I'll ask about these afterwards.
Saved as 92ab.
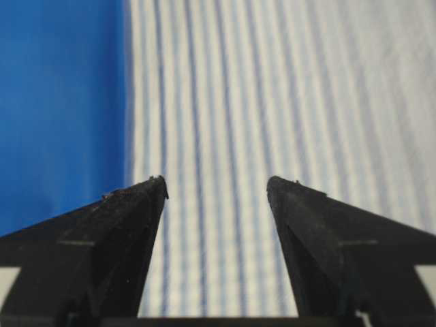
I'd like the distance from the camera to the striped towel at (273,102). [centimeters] 35.7
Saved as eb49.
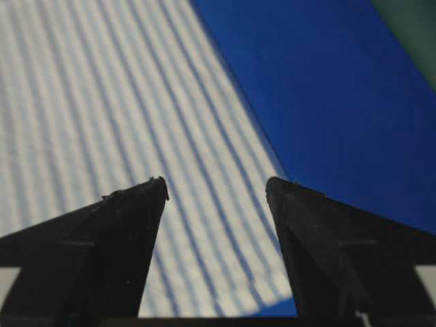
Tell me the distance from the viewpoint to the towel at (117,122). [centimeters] 37.5
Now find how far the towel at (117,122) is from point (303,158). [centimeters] 15.9
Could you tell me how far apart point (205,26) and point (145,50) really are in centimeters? 6.3
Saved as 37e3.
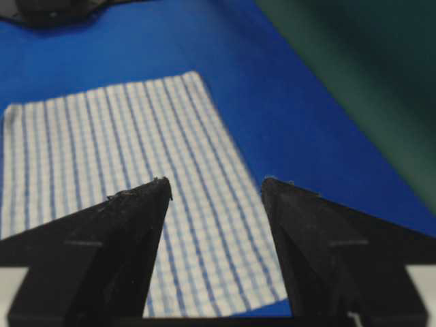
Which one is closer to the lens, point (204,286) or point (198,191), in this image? point (204,286)
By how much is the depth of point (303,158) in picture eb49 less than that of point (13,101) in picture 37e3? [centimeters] 23.8
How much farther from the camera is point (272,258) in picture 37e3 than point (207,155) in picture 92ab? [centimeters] 8.3
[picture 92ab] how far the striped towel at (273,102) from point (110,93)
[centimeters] 13.6
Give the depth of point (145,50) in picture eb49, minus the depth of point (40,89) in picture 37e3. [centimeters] -20.5
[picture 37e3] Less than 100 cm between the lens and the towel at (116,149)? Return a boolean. True
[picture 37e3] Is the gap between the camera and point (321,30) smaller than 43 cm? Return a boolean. False
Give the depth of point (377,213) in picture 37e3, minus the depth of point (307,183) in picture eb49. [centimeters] 12.2
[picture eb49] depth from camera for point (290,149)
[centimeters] 36.1
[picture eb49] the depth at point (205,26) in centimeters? 42.1
